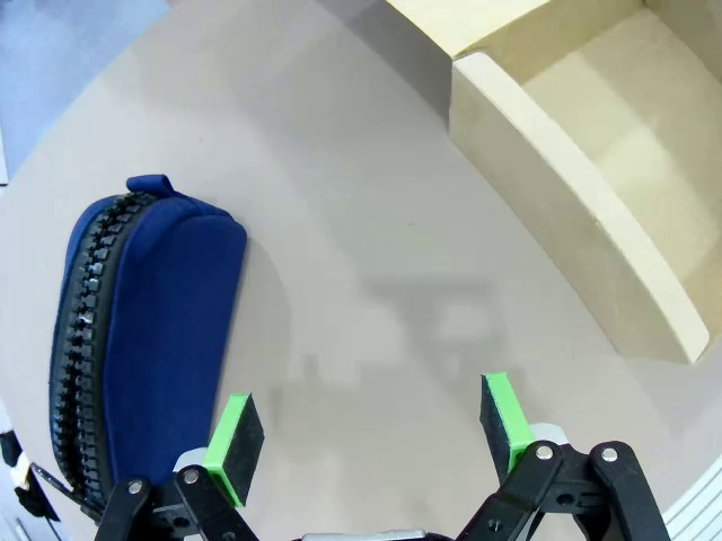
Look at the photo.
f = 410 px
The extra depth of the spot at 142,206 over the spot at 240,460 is 7cm.
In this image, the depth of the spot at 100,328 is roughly 17cm.
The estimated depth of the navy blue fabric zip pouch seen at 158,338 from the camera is 20cm.
